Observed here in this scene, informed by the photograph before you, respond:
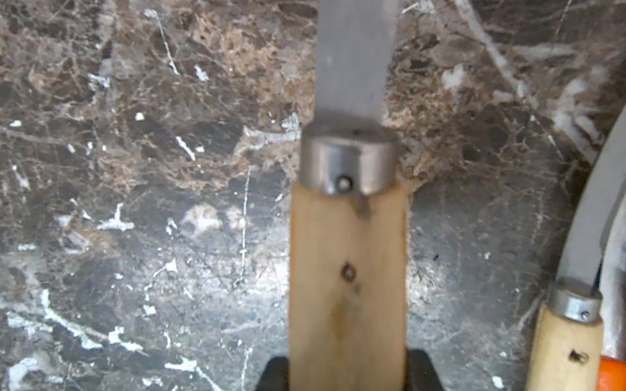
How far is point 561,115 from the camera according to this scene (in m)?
0.141

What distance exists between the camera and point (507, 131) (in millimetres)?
145

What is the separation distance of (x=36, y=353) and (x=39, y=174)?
2.93 inches

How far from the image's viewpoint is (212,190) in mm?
170

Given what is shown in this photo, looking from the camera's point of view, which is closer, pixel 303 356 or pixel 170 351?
pixel 303 356

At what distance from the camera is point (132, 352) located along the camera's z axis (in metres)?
0.195

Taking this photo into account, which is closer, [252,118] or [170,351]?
[252,118]

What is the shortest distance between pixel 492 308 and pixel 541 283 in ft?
0.066

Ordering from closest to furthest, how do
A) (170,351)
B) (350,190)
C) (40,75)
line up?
(350,190), (40,75), (170,351)

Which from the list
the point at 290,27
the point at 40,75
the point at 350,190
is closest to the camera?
the point at 350,190

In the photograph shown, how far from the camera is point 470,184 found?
15.2 cm

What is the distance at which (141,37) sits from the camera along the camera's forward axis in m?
0.158

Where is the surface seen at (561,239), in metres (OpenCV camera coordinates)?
(0.092, 0.015, 0.152)

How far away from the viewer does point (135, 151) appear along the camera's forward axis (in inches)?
6.71

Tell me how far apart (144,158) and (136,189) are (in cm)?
1.2

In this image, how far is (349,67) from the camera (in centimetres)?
6.5

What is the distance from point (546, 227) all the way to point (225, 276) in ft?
0.409

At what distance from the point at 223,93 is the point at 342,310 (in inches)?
4.33

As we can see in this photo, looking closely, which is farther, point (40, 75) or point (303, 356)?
point (40, 75)

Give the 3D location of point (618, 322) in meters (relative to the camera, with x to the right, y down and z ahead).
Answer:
(0.113, 0.043, 0.154)

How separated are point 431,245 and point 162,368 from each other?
123 mm

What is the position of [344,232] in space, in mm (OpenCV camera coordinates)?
(5, 5, 67)

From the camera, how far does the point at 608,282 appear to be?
15.1 centimetres
